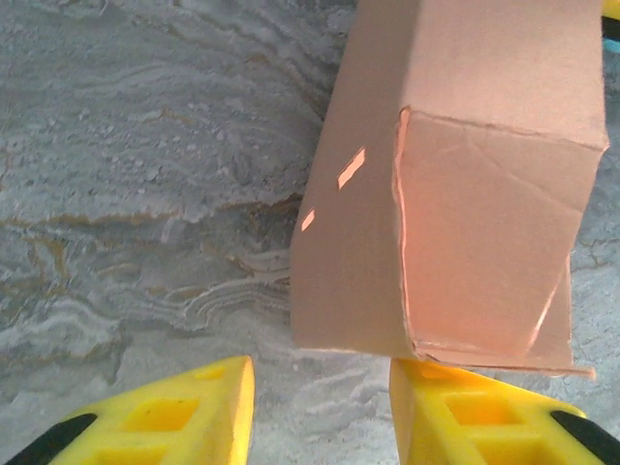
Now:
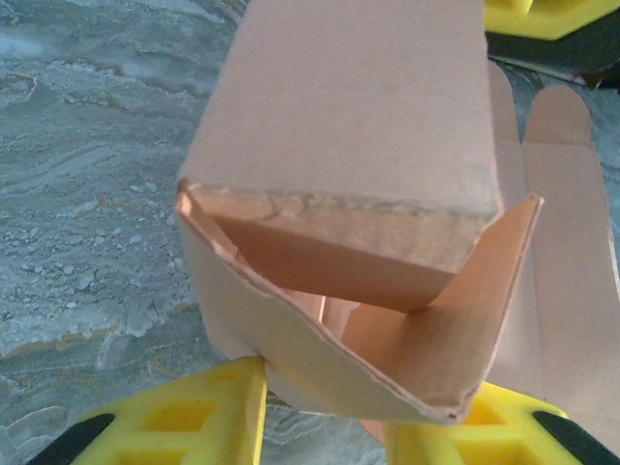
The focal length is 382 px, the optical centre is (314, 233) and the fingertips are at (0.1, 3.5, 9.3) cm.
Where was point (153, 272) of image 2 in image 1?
[205, 175]
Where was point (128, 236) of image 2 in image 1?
[185, 144]
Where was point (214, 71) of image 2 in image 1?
[256, 16]
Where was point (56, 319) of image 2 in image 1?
[130, 200]
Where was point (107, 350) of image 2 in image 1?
[169, 229]
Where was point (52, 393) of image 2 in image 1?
[128, 255]
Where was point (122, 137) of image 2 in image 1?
[180, 61]
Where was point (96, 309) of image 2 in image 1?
[160, 197]
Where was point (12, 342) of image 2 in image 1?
[96, 212]
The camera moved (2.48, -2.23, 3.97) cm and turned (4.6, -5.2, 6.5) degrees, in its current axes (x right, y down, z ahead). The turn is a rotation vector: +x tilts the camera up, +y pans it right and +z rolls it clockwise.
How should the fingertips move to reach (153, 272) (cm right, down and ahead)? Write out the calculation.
Match in image 1: (205, 175)
Lens distortion: small
Corrected for the turn = (205, 175) rotated by (-4.6, 5.2, -6.5) degrees = (238, 217)
Parallax in x = 238 − 153 = 85 px
Pixels from centre = 238 − 314 = -76 px
Depth = (focal length × move right − pixels from centre × move ahead) / parallax = (382 × 2.48 − (-76) × 3.97) / 85 = (947.36 − (-301.72)) / 85 = 1249.08 / 85 = 14.7 cm
Right of the camera = (x − centre x) × depth / focal length = (153 − 314) × 14.7 / 382 = -6.2 cm
Down from the camera = (y − centre y) × depth / focal length = (272 − 233) × 14.7 / 382 = 1.5 cm
Offset = (right, down, depth) − fingertips = (-6.2, 1.5, 14.7) − (0.1, 3.5, 9.3) = (-6.3, -2.0, 5.4) cm
Between the fingers? no
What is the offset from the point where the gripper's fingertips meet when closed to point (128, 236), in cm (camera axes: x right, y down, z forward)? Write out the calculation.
Match in image 1: (185, 144)
Lens distortion: small
Corrected for the turn = (185, 144) rotated by (-4.6, 5.2, -6.5) degrees = (217, 190)
Parallax in x = 217 − 128 = 89 px
Pixels from centre = 217 − 314 = -97 px
Depth = (focal length × move right − pixels from centre × move ahead) / parallax = (382 × 2.48 − (-97) × 3.97) / 89 = (947.36 − (-385.09)) / 89 = 1332.45 / 89 = 15.0 cm
Right of the camera = (x − centre x) × depth / focal length = (128 − 314) × 15.0 / 382 = -7.3 cm
Down from the camera = (y − centre y) × depth / focal length = (236 − 233) × 15.0 / 382 = 0.1 cm
Offset = (right, down, depth) − fingertips = (-7.3, 0.1, 15.0) − (0.1, 3.5, 9.3) = (-7.4, -3.4, 5.7) cm
Between the fingers? no
